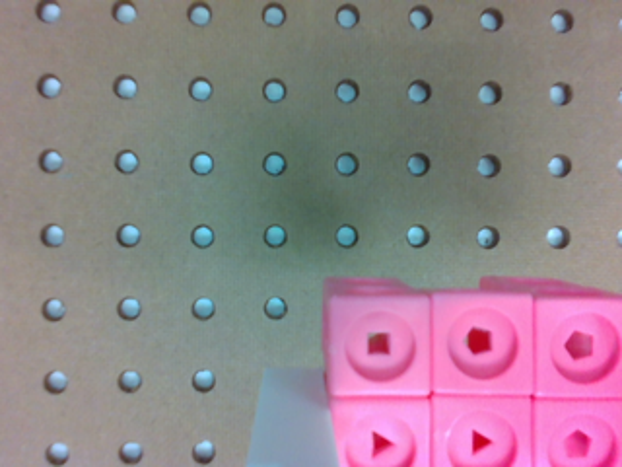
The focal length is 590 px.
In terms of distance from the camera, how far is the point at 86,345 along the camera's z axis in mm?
208

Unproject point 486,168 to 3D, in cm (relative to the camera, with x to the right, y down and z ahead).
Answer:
(6.3, -2.3, 21.5)

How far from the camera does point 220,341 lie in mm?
210

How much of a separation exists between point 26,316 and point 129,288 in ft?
0.118

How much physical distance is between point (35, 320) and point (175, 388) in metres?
0.053

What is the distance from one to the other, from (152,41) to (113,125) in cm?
3.1

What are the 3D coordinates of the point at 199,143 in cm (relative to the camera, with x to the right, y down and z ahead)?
(-3.9, -3.1, 20.6)

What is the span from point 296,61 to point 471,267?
0.312ft

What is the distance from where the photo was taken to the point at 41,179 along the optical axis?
204mm

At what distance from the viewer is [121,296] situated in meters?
0.207

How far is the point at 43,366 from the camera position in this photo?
0.207 m

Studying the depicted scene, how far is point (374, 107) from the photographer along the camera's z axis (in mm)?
209

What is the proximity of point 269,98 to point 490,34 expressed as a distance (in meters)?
0.081

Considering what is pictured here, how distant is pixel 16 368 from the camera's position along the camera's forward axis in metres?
0.207

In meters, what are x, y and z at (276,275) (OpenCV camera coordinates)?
(-0.012, 0.015, 0.210)

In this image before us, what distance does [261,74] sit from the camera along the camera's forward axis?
206 millimetres

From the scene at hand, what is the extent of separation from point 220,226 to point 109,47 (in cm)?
7.1

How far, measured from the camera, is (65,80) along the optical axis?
0.203m
